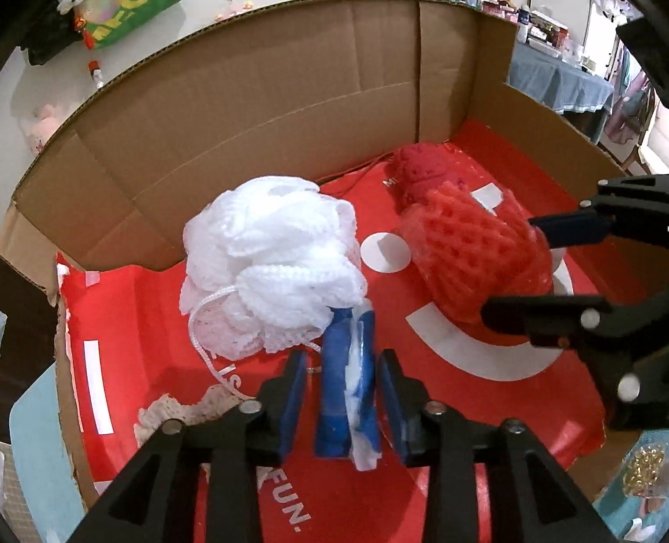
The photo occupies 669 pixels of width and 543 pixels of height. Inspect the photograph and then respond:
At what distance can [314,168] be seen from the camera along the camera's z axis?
0.188m

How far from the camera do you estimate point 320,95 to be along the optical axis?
0.143 meters

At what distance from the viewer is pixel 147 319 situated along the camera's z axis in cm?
14.7

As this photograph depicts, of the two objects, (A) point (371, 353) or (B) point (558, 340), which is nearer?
(B) point (558, 340)

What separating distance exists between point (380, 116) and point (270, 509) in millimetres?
259

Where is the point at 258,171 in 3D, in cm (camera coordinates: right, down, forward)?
(-5.1, -6.7, 16.8)

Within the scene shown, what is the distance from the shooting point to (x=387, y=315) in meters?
0.146

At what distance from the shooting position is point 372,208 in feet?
0.614

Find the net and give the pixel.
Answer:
[473,256]

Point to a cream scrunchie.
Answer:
[174, 415]

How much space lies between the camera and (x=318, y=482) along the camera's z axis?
0.345ft

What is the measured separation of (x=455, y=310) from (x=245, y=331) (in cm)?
10.1

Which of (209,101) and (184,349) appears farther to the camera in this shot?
(184,349)

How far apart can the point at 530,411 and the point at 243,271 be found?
164 millimetres

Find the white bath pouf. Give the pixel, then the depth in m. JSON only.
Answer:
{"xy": [271, 269], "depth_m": 0.105}

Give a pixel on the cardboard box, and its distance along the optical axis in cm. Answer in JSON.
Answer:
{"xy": [271, 93], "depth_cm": 12.9}

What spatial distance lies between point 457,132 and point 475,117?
2.5 cm

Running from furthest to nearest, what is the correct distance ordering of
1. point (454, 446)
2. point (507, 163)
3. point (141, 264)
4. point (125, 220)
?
point (507, 163) → point (141, 264) → point (125, 220) → point (454, 446)

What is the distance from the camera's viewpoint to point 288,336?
11.5 centimetres

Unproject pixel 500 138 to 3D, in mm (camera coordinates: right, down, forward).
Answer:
(145, -121, 185)

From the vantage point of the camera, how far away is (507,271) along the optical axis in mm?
98
